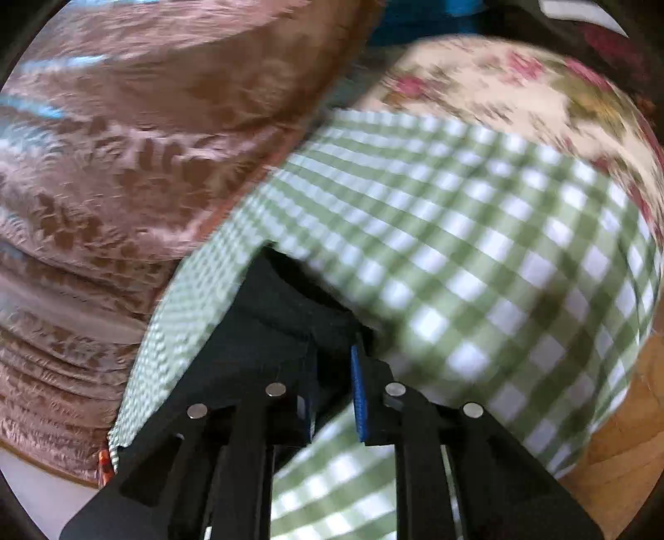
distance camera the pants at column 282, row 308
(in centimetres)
18.4 centimetres.

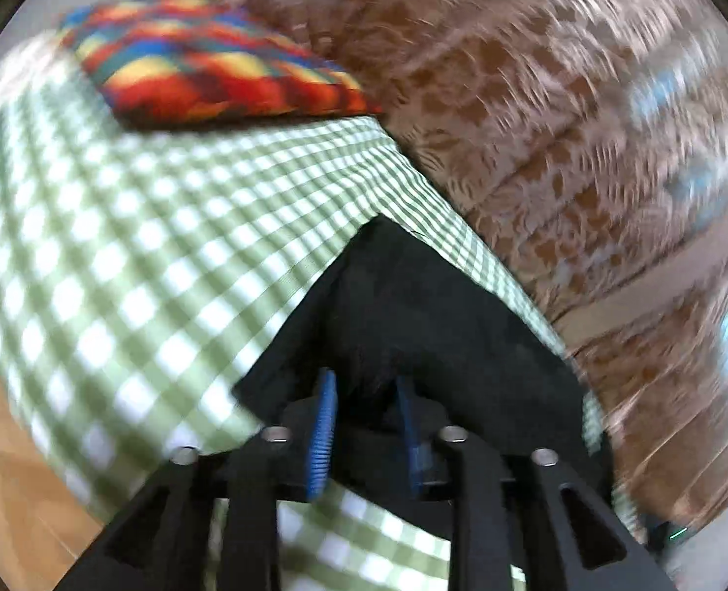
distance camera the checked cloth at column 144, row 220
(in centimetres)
14.2 centimetres.

